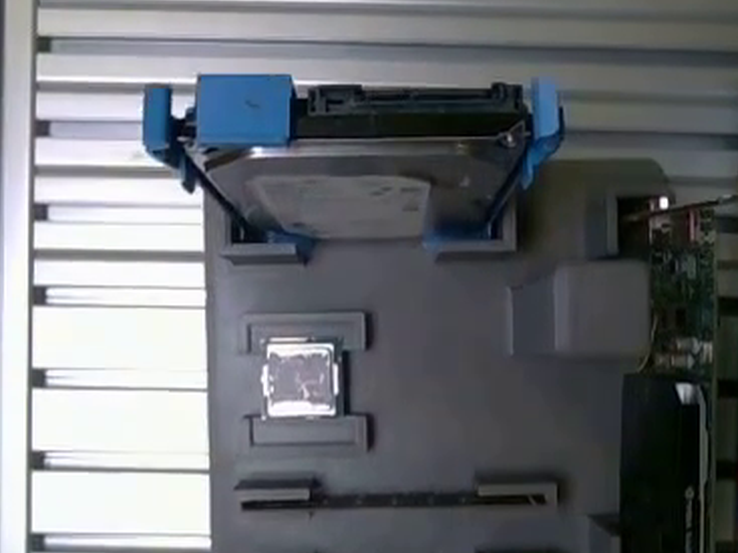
Operator: which one is more distant the point at (636,551) or the point at (79,431)
Robot: The point at (79,431)
Operator: which one is more distant the silver processor chip seen at (298,379) or the bracketed card seen at (666,469)
Robot: The silver processor chip
Operator: which one is more distant the ram seen at (395,497) or the hard drive seen at (356,196)
Robot: The ram
